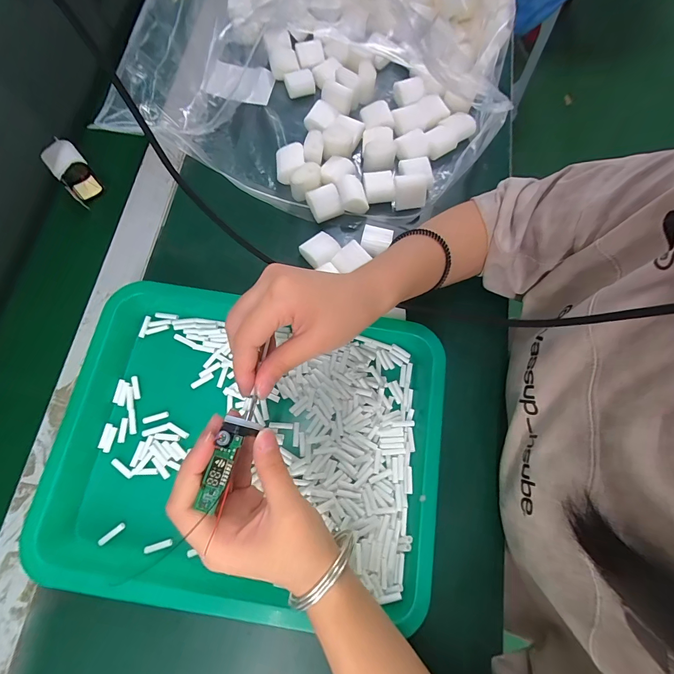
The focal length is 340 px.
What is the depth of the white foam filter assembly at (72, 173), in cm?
40.8
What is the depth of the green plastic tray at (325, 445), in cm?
31.3
